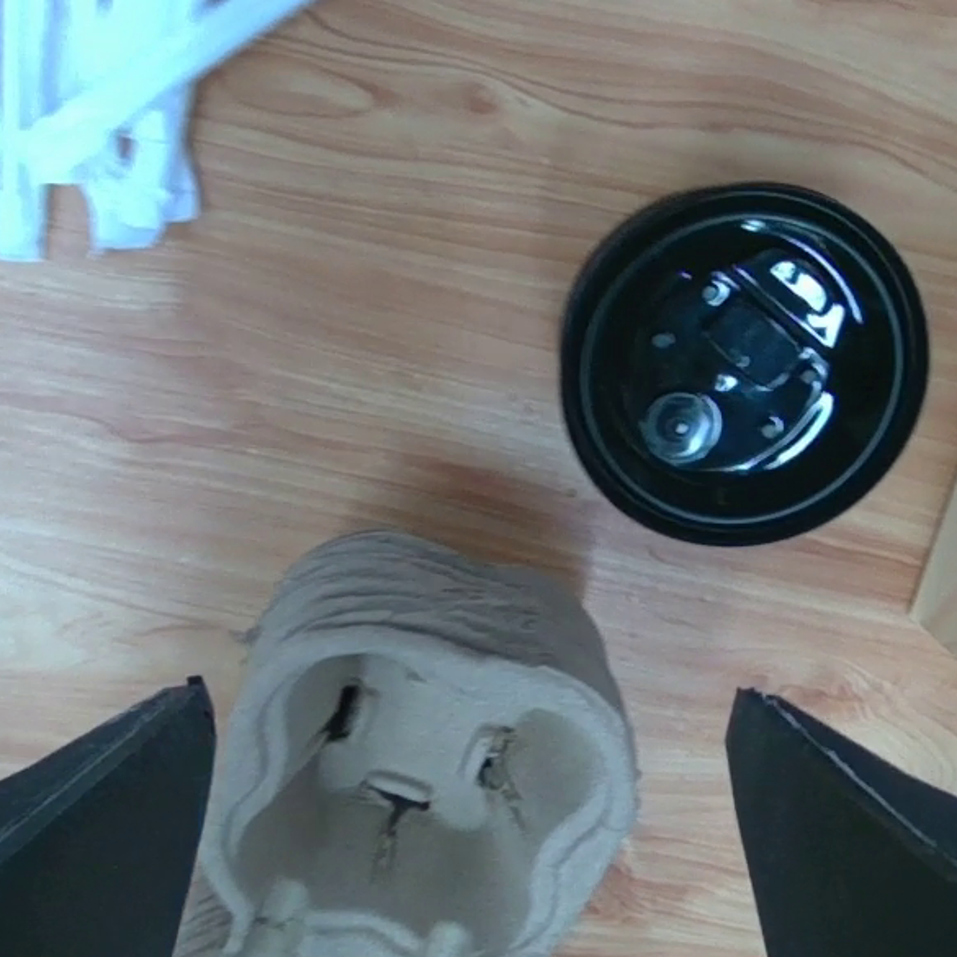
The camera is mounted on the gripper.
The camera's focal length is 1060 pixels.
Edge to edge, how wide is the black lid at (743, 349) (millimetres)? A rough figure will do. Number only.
89
